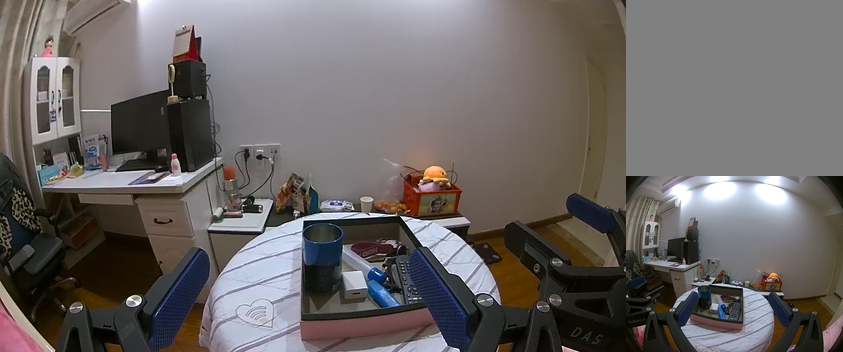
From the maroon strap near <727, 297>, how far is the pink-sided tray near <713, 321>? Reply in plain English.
My estimate is 20.2 cm.

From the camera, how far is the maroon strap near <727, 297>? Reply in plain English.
Somewhere near 46.4 cm.

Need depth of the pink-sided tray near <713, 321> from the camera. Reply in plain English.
I'd estimate 27.1 cm.

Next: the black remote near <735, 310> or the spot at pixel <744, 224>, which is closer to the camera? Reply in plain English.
The black remote near <735, 310> is in front.

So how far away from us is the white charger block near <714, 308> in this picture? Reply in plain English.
The depth is 36.1 cm.

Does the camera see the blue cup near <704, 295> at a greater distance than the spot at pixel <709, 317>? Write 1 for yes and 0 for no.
1

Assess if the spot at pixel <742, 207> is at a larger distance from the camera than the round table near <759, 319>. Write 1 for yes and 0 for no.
1

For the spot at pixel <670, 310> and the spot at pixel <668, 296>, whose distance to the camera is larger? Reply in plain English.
The spot at pixel <668, 296>, by depth.

